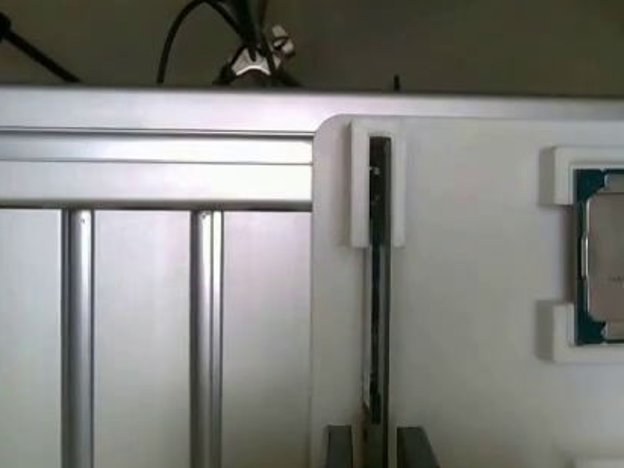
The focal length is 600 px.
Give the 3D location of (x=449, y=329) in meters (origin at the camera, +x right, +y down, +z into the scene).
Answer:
(0.042, 0.029, 0.182)

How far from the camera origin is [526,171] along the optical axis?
182 mm

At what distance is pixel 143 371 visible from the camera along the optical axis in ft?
0.614

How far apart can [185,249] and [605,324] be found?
0.422 feet

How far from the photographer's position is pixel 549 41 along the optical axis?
1049mm

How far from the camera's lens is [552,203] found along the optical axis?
0.578 ft

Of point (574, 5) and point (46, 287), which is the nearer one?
point (46, 287)

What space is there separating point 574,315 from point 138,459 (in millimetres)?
140

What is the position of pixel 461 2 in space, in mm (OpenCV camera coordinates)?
(266, -414, 1043)

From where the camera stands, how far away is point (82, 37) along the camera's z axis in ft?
3.338

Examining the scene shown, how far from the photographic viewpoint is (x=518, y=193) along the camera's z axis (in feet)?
0.598

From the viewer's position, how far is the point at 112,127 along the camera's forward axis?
0.608 ft

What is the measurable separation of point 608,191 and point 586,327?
0.041m

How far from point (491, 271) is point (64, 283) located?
0.132 m

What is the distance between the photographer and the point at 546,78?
1.045m

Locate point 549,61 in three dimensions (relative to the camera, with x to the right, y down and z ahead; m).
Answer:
(0.426, -0.310, 1.047)

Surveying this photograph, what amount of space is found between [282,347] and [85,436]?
2.62 inches

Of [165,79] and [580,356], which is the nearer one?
[580,356]

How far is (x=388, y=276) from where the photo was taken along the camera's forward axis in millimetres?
172

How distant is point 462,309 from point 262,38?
51.3 centimetres

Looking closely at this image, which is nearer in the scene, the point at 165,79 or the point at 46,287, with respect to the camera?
the point at 46,287
